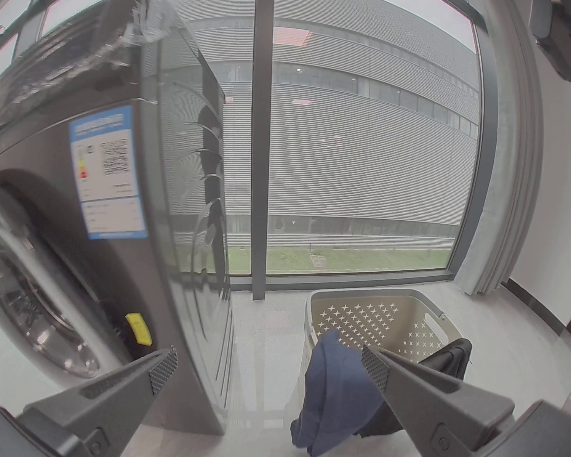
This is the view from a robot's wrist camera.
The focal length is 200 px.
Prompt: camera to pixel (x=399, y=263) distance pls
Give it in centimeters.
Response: 122.9

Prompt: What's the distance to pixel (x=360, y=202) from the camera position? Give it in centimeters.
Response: 103.9

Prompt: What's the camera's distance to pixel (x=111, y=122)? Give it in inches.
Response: 4.3

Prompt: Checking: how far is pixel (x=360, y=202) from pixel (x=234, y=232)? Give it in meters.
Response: 0.679

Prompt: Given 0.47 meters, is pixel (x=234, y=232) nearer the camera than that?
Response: No.

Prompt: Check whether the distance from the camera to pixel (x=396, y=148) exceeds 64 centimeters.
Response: Yes.

